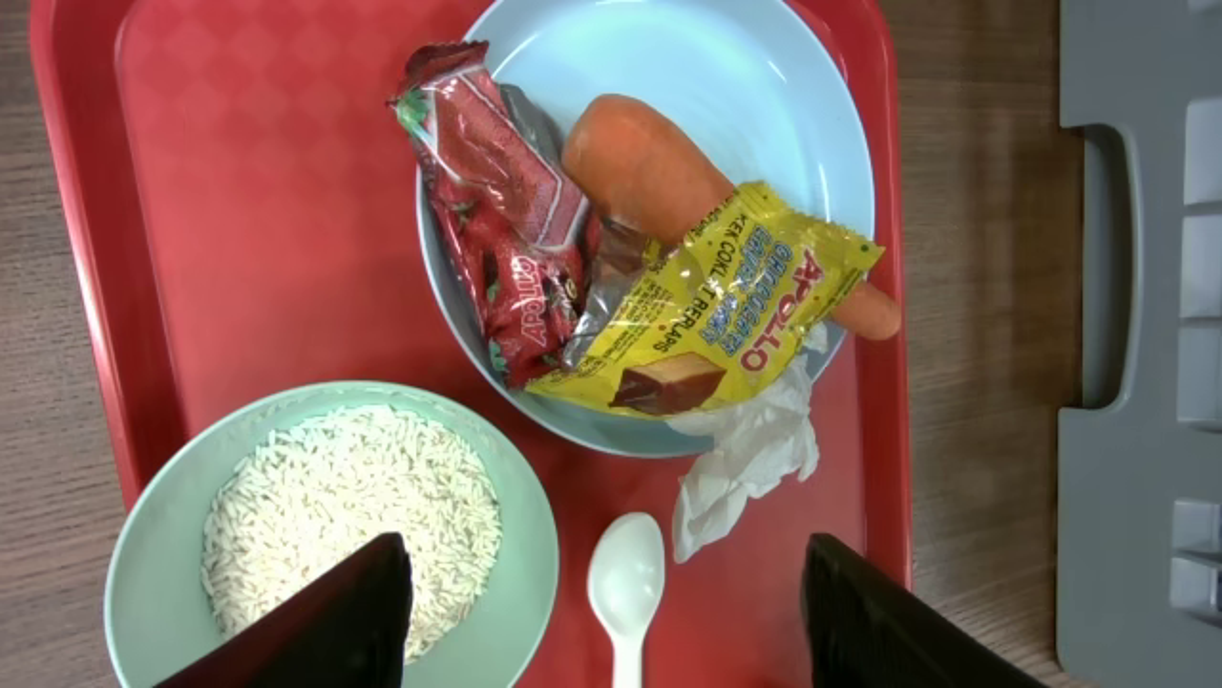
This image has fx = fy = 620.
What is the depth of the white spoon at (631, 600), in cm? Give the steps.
Physical span ≈ 2.9 cm
Edge pixels: (590, 600), (659, 600)
Span in the image = 659 - 590 = 69 px
Depth = focal length · physical span / span in the image = 620 · 2.9 / 69 = 26.1 cm
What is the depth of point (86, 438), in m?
0.19
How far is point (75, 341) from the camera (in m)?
0.19
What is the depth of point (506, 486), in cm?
21.9
